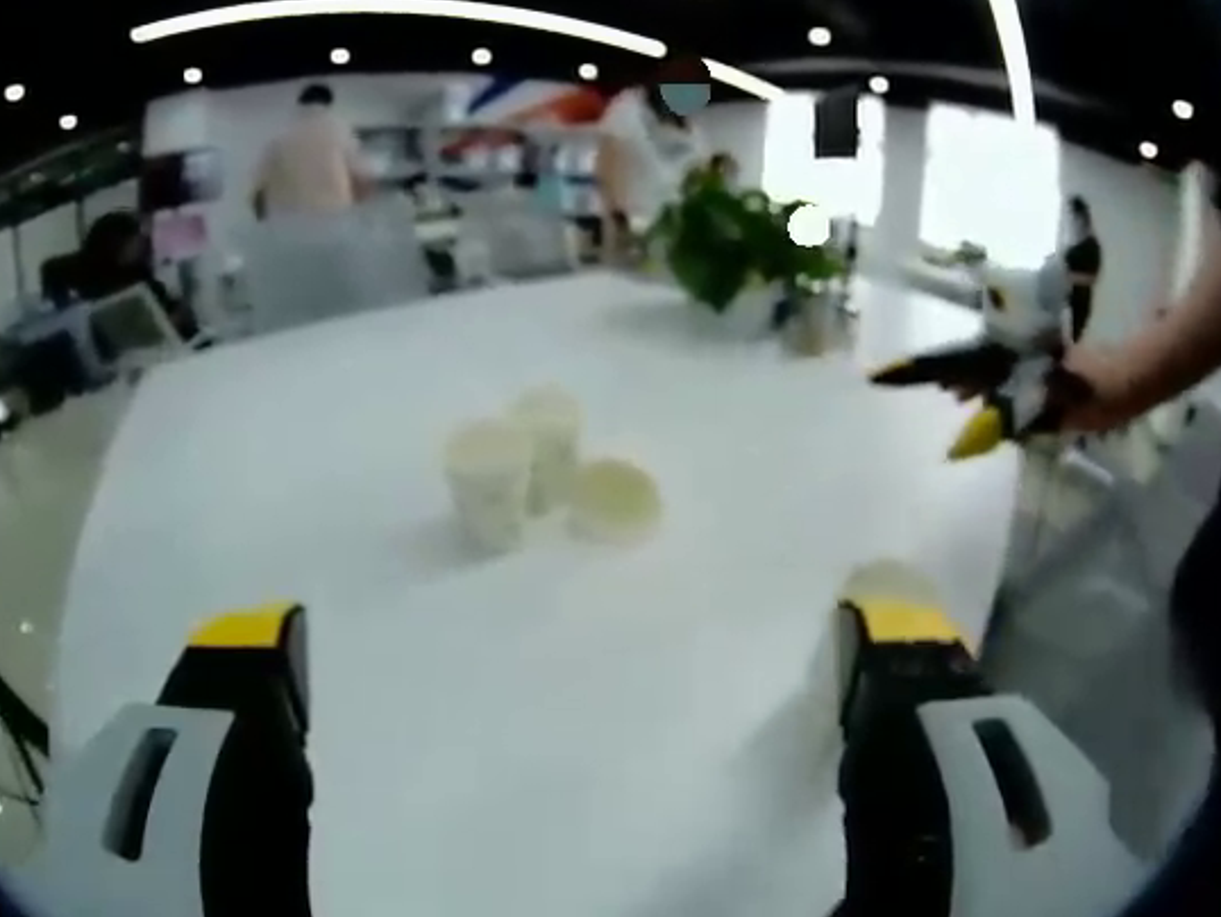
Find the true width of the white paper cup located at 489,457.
6 centimeters
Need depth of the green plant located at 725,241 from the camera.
74 centimeters
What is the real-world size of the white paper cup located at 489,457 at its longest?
10 centimeters
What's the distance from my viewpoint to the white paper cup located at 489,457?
34 centimeters
